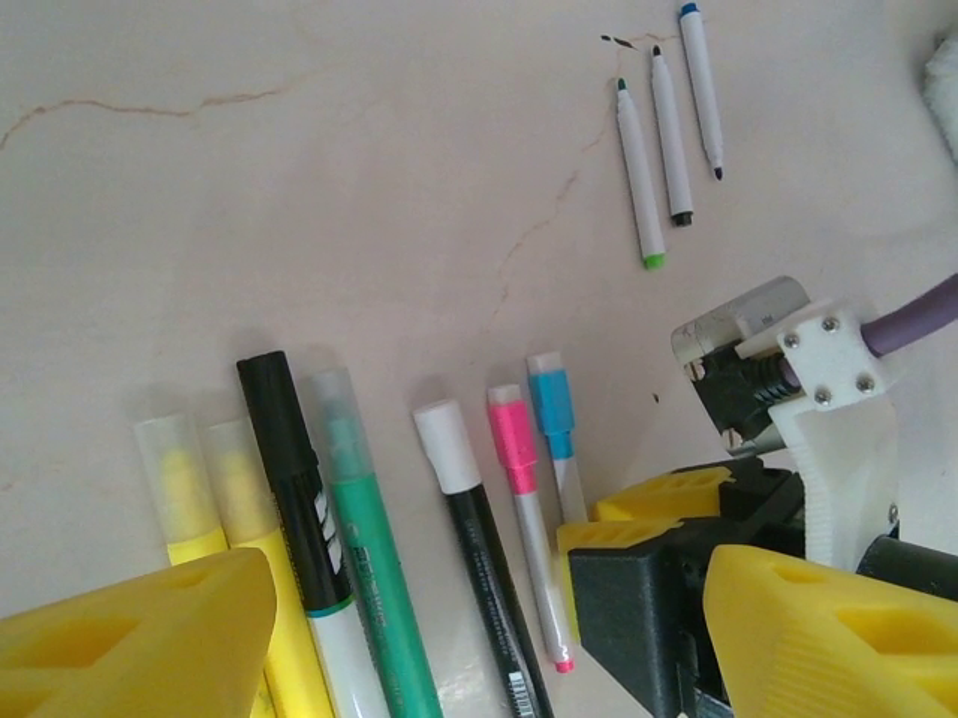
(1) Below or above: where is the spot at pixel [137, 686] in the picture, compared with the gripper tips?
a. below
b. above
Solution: a
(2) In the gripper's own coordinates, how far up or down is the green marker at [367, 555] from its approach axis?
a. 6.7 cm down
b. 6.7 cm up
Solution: a
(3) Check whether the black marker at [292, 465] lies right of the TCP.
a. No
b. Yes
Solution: a
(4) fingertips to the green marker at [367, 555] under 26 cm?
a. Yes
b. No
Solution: a
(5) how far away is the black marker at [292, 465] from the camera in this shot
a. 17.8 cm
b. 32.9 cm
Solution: a
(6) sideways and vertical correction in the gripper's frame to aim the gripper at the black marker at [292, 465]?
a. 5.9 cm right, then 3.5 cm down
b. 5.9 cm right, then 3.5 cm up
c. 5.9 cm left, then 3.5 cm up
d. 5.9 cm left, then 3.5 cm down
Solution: d
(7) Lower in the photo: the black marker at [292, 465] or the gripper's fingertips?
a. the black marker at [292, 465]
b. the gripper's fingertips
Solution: b
